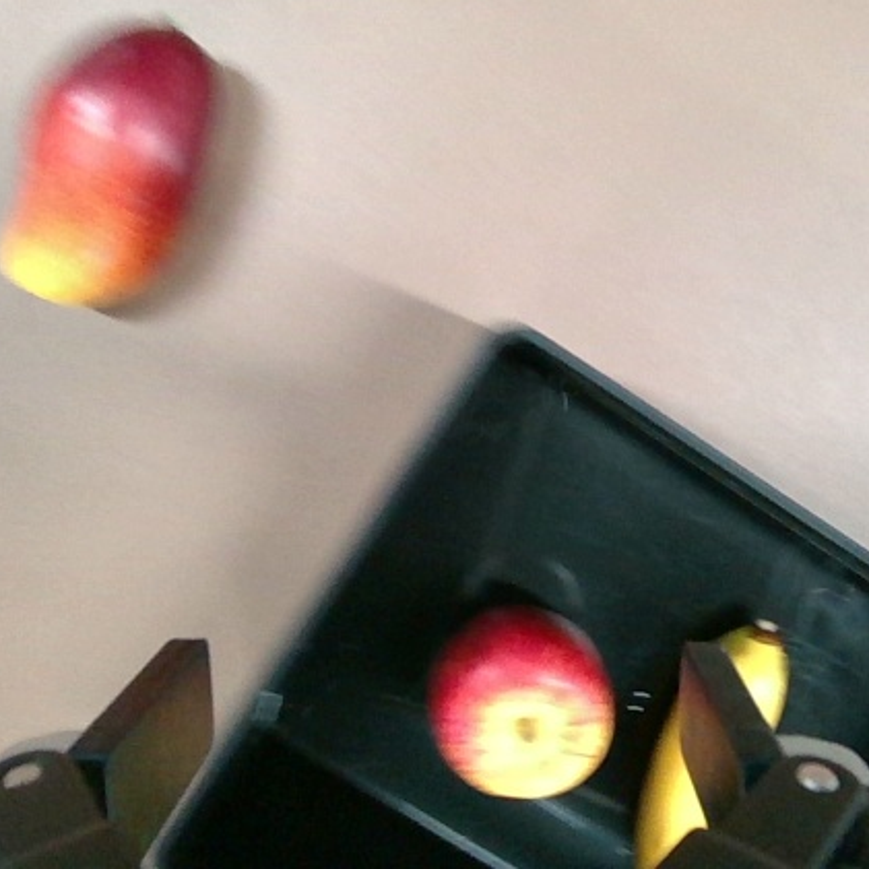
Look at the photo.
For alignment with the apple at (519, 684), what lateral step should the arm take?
The lateral move that lines the hand up with the apple at (519, 684) is 0.7 inches to the right.
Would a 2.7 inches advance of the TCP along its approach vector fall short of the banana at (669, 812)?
yes
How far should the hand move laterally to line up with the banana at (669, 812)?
The left/right gap between the gripper fingers and the banana at (669, 812) measures 3.2 inches to the right.
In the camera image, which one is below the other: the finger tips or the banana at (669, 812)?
In the camera image, the banana at (669, 812) is below the finger tips.
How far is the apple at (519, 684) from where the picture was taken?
The camera is separated from the apple at (519, 684) by 12.1 inches.
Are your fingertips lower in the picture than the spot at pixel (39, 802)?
No.
